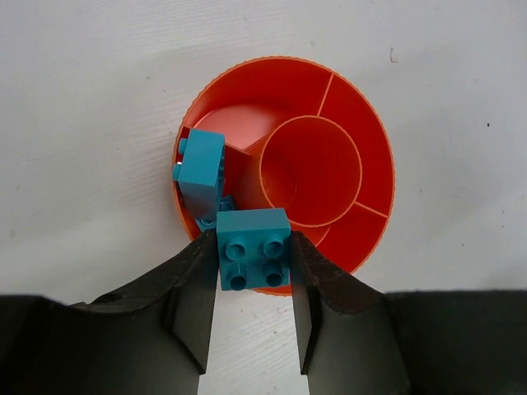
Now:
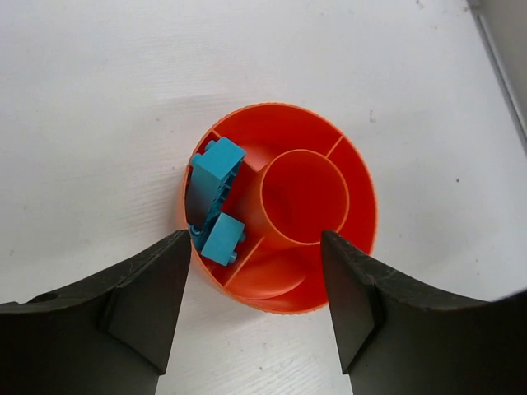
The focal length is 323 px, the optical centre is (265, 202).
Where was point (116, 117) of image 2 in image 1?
[101, 78]
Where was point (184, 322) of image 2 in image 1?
hidden
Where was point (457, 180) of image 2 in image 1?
[487, 125]
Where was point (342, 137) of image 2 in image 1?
[357, 91]
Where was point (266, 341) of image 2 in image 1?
[279, 306]
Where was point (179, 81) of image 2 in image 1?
[169, 30]
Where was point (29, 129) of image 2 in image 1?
[7, 100]
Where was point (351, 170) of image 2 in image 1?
[368, 129]
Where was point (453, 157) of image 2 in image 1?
[484, 98]
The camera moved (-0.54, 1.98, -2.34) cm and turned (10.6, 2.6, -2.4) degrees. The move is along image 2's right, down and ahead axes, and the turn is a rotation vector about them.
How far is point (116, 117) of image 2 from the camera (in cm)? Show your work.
Match in image 1: (101, 78)
Lens distortion: small
Without the rotation = (101, 78) rotated by (-10.6, -2.6, 2.4) degrees = (96, 134)
Disparity in x = 96 - 116 = -20 px
Pixels from centre = 96 - 265 = -169 px
Depth = (focal length * move right - pixels from centre * move ahead) / disparity = (323 * (-0.54) - (-169) * (-2.34)) / (-20) = (-174.42 - 395.46) / (-20) = -569.88 / (-20) = 28.5 cm
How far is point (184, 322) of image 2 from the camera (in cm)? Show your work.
Match in image 1: hidden, so can't triangulate
Estimated depth: about 27.3 cm
